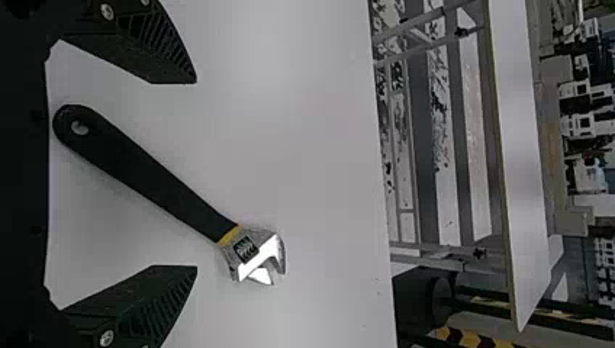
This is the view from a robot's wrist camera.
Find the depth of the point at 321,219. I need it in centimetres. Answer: 33.0 centimetres
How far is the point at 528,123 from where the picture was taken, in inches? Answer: 45.4 inches
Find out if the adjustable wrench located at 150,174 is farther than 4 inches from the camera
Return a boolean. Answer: true
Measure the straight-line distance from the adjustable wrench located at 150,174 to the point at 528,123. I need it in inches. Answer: 52.1 inches
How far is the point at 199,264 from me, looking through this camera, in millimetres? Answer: 234 millimetres
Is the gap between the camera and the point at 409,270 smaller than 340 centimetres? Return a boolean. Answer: true
